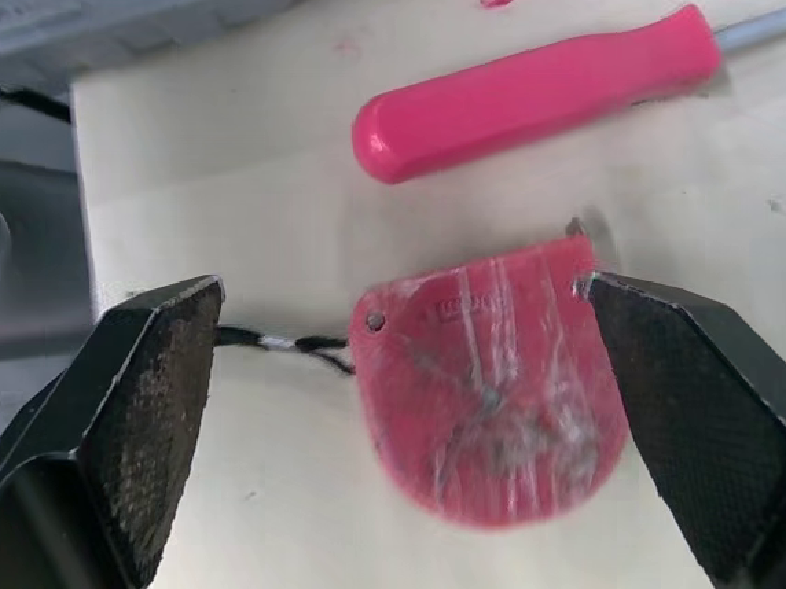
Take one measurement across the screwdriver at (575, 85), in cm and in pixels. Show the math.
True span: about 2.0 cm
Opposite edges: (562, 41), (586, 122)
Apparent span = sqrt((586 - 562)^2 + (122 - 41)^2) = 84 px
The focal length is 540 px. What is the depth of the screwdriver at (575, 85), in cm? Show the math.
Distance from the camera = focal length * true span / apparent span = 540 * 2.0 / 84 = 12.9 cm
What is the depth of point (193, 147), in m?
0.15
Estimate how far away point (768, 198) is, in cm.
13.5
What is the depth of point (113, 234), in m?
0.14
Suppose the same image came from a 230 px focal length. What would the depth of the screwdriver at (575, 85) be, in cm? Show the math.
Distance from the camera = focal length * true span / apparent span = 230 * 2.0 / 84 = 5.5 cm
